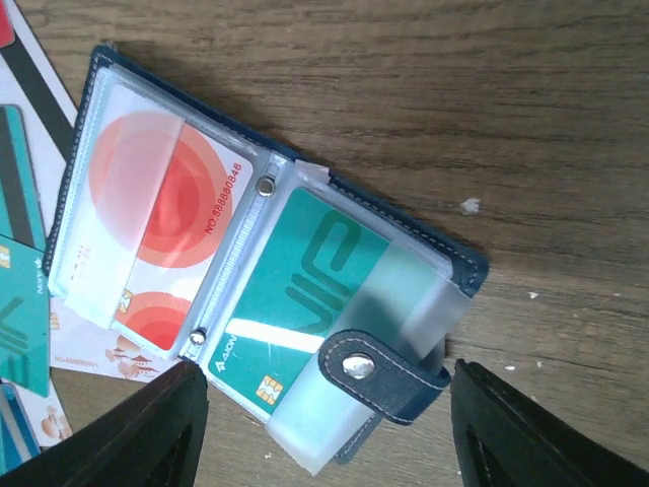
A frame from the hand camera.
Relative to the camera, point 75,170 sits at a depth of 0.143 metres.
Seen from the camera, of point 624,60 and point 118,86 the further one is point 118,86.
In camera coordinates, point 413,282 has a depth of 0.123 metres.
